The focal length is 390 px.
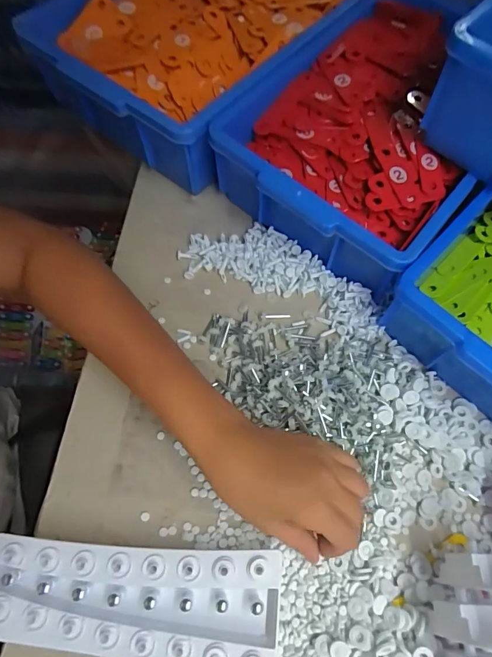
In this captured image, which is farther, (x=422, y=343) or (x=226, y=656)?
(x=422, y=343)

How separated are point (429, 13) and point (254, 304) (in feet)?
1.388

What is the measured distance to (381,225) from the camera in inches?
15.22

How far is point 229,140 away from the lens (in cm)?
39.6

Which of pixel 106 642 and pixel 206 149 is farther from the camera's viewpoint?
pixel 206 149

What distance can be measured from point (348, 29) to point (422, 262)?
0.999 ft

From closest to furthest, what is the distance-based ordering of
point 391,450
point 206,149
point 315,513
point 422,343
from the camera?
point 315,513 → point 391,450 → point 422,343 → point 206,149

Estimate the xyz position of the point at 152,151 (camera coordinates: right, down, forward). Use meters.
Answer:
(-0.101, -0.194, 0.464)

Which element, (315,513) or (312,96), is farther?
(312,96)

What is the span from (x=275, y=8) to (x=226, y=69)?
100 millimetres

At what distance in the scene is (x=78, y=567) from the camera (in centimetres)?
29.6

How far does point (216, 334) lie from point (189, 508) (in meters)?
0.175

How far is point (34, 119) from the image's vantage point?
3.160 ft

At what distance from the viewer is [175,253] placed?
18.05 inches

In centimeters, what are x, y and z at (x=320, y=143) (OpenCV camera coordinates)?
(8.2, -19.5, 42.9)

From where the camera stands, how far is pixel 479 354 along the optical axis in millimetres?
304

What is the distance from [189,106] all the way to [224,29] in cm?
11.4

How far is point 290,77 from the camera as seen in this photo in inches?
18.19

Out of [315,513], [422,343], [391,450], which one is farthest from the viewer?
[422,343]

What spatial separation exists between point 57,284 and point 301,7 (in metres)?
0.428

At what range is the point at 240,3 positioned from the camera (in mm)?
489

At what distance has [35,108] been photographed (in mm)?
966

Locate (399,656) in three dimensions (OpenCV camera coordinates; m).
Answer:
(0.119, 0.254, 0.267)
